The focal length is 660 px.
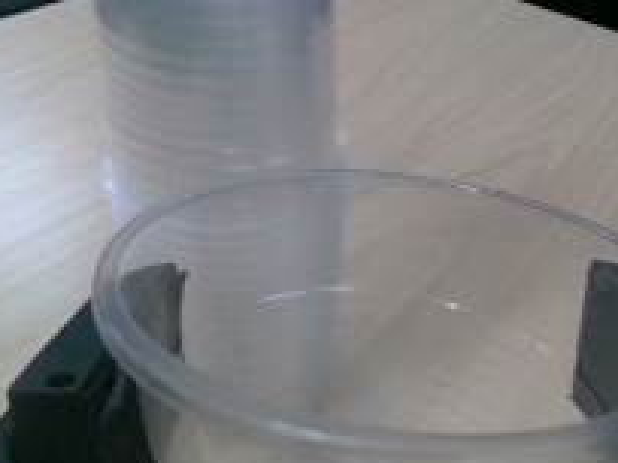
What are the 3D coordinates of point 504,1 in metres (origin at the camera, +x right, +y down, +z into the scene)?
(0.160, -0.188, 0.544)

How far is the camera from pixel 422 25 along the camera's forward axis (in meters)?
0.49

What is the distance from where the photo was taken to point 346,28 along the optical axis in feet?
1.59

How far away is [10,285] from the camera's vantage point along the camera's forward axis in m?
0.27

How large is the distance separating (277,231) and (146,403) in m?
0.06

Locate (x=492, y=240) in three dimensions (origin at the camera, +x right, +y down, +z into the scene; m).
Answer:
(0.036, 0.002, 0.127)

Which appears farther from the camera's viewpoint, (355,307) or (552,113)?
(552,113)

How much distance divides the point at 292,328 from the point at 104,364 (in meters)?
0.07

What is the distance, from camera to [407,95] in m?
0.41

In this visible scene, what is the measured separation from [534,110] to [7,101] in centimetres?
31.4

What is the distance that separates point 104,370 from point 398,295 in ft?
0.26

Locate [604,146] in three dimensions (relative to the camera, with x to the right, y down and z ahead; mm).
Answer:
(170, -49, 378)

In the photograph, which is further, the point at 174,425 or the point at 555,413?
the point at 555,413

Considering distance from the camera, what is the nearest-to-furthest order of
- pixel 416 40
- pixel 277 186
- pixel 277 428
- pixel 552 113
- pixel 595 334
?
pixel 277 428 < pixel 595 334 < pixel 277 186 < pixel 552 113 < pixel 416 40

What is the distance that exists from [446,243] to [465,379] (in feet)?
0.10

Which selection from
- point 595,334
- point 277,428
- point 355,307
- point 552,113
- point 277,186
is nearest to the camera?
point 277,428

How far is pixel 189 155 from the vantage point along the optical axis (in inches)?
13.38

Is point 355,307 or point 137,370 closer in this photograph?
point 137,370

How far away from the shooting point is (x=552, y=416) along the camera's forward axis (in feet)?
0.38

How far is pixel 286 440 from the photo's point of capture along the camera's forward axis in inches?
2.34

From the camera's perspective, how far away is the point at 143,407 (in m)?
0.08

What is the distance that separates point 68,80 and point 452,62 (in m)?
0.25

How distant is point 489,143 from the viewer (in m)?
0.37
